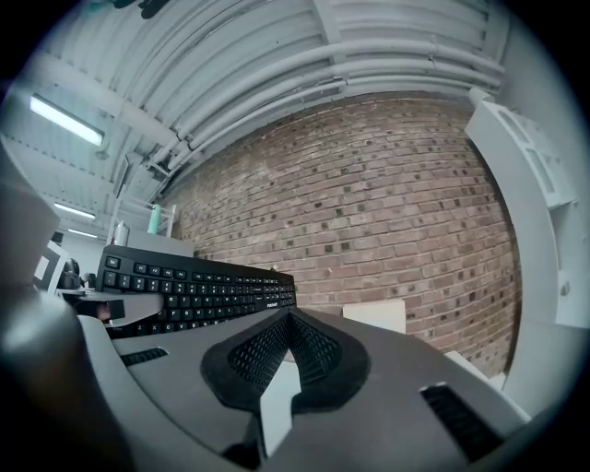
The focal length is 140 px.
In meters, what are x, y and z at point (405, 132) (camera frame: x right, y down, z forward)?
(0.721, -0.683, 0.610)

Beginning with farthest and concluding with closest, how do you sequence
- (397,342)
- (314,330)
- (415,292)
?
(415,292)
(314,330)
(397,342)

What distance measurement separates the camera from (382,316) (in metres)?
0.435

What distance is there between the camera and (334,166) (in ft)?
2.430

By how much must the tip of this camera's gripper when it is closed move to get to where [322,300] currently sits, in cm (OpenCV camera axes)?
(15.1, 23.4, 51.6)

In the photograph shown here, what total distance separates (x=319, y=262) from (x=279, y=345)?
594 mm

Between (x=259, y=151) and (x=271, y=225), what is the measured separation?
0.671 m

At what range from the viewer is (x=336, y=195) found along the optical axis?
70.0 cm

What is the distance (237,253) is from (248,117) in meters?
1.126

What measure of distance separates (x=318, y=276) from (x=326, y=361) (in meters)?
0.612

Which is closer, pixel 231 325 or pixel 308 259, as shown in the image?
pixel 231 325

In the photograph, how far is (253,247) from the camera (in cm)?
82.2

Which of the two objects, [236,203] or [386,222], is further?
[236,203]

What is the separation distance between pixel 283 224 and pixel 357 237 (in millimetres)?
397

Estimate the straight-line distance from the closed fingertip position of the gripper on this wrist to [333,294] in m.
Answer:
0.579

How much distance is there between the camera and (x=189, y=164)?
1.501 metres

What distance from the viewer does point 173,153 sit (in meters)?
1.169

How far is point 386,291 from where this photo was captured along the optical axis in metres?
0.526

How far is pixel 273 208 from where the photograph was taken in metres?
0.828

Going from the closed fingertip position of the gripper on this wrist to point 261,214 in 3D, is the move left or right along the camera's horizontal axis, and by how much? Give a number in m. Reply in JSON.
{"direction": "left", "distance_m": 0.183}

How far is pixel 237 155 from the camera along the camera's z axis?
1108mm

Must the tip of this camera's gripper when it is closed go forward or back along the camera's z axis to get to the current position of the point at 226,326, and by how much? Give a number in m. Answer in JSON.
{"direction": "back", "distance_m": 0.031}

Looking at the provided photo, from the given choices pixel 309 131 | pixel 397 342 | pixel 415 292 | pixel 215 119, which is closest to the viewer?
pixel 397 342

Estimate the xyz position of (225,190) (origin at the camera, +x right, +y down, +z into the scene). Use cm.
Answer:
(-54.2, -40.2, 104.5)

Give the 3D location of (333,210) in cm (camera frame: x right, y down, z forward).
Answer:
(21.3, -14.8, 69.2)

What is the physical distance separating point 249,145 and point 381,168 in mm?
1074

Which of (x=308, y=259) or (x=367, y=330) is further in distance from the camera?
(x=308, y=259)
